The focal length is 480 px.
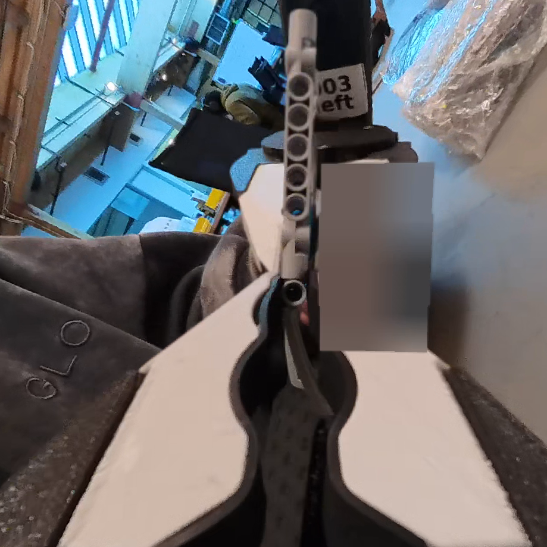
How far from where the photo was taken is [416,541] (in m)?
0.059

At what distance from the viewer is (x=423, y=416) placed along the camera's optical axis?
0.263 ft

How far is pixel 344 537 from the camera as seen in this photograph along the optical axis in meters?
0.068

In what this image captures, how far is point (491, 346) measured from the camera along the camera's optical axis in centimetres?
21.7

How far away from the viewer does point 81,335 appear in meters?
0.395

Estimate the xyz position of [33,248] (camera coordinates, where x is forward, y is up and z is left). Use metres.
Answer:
(0.446, 0.017, 0.212)

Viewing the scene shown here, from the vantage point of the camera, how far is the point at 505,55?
12.28 inches

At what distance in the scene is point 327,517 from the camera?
7.5 cm

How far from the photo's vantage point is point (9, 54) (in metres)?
5.186

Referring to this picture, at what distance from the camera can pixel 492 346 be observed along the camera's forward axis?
0.217 m
